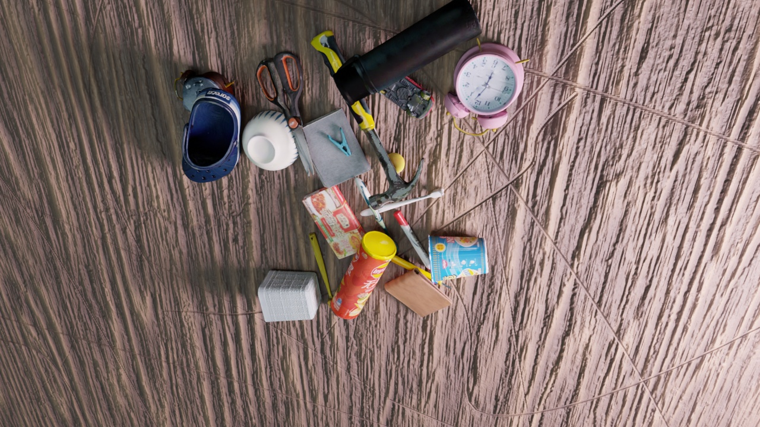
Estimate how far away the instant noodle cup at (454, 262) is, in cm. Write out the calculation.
Edges: (429, 258), (487, 258)
Physical span across the view ≈ 11.3 cm
Span in the image = 487 - 429 = 58 px
Focal length ≈ 540 px
Depth = focal length × physical span / span in the image = 540 × 11.3 / 58 = 105.2 cm
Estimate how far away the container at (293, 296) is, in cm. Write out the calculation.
Edges: (257, 296), (320, 296)
Physical span across the view ≈ 13.8 cm
Span in the image = 320 - 257 = 63 px
Depth = focal length × physical span / span in the image = 540 × 13.8 / 63 = 118.3 cm
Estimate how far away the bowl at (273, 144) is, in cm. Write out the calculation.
Edges: (269, 110), (269, 170)
Physical span across the view ≈ 11.6 cm
Span in the image = 170 - 110 = 60 px
Depth = focal length × physical span / span in the image = 540 × 11.6 / 60 = 104.4 cm
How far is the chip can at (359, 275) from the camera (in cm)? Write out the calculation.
Edges: (385, 233), (343, 319)
Physical span across the view ≈ 19.6 cm
Span in the image = √((385 - 343)² + (319 - 233)²) = 96 px
Depth = focal length × physical span / span in the image = 540 × 19.6 / 96 = 110.2 cm
